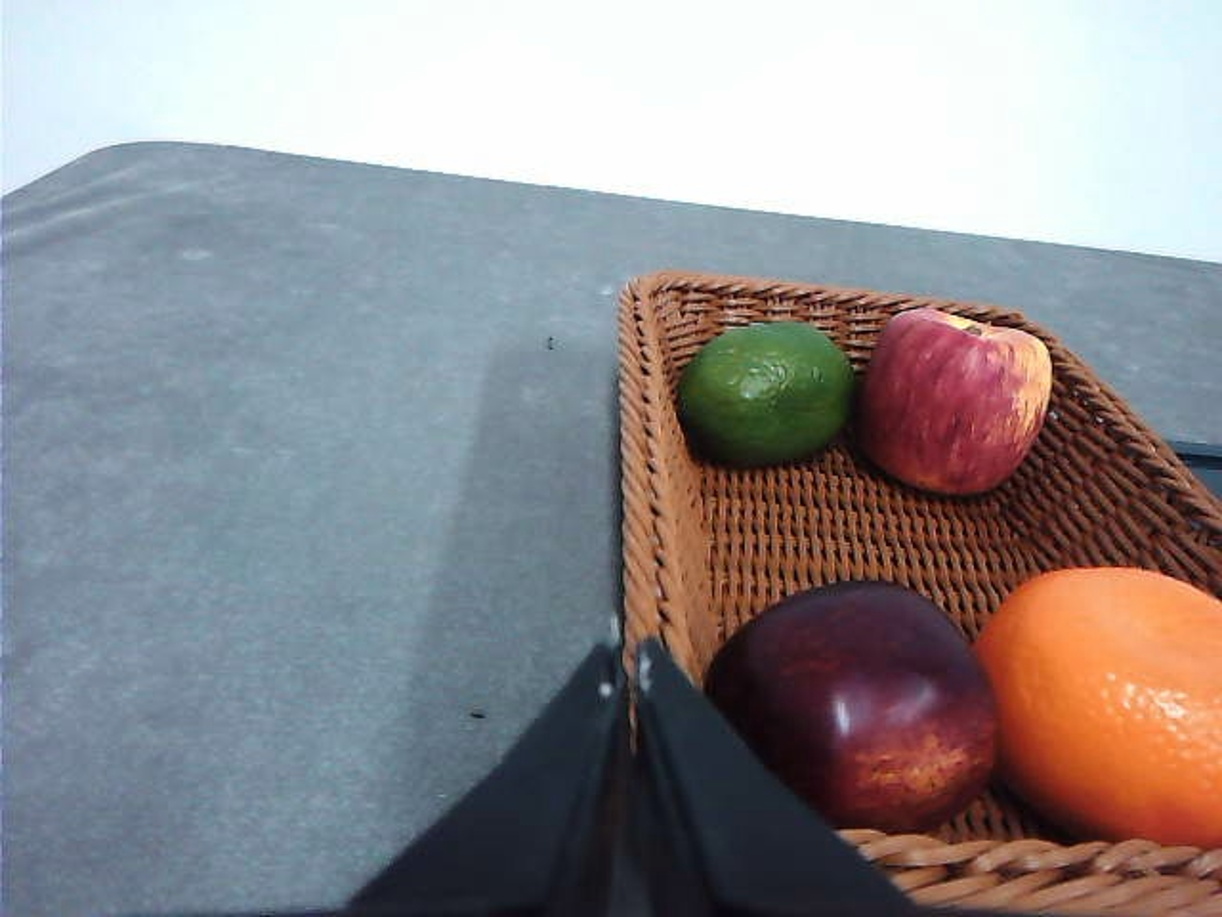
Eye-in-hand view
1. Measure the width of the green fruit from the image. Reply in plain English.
The green fruit is approximately 7.2 cm in width.
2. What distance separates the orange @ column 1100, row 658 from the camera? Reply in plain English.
From the lens, the orange @ column 1100, row 658 is about 20.9 cm away.
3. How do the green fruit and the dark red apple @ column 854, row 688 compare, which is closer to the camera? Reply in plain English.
Weighing the green fruit against the dark red apple @ column 854, row 688 for camera distance, the nearer is the dark red apple.
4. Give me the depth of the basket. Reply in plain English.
In camera coordinates, the basket has a depth of 32.0 cm.
